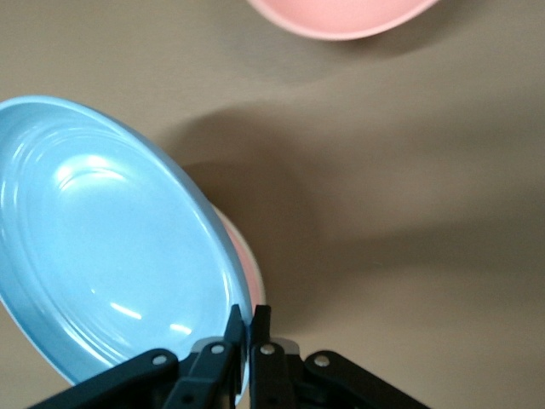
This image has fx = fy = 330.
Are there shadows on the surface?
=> Yes, there are soft dark shadows on the surface.
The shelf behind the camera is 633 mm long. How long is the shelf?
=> 633 mm
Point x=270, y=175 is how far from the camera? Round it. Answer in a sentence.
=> The depth at point x=270, y=175 is 0.26 metres.
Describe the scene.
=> A black gripper is at the edge of a tilted, glossy light blue dish, with a pinkish dish partly hidden behind it. Another pink dish is cut off at the top of the photo. They are over a plain beige-grey surface with soft shadows.
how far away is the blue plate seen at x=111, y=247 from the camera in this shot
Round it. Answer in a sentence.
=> The range from the camera to the blue plate seen at x=111, y=247 is 0.17 metres.
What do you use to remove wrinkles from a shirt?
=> An iron
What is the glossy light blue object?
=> A round plate or shallow bowl
